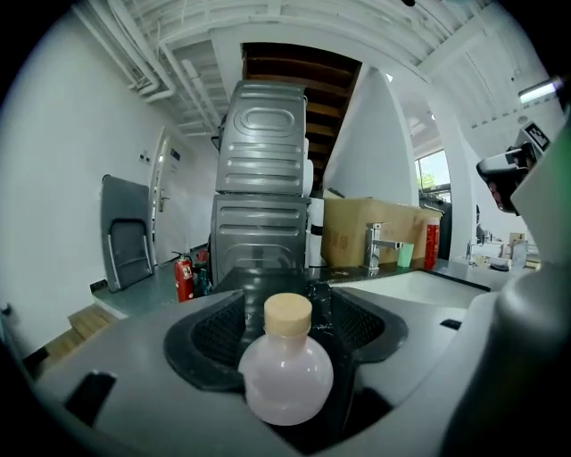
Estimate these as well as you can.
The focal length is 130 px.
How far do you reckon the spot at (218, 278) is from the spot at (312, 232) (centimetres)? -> Close to 97.6 centimetres.
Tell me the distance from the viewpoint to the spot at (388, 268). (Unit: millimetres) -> Depth: 438 millimetres.
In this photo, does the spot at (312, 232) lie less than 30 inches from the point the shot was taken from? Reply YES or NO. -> NO
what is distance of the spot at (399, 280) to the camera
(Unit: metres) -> The spot at (399, 280) sits about 0.364 metres away.
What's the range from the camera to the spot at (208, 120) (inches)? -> Depth: 63.5 inches.
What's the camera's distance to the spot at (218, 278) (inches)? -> I'd estimate 26.6 inches.
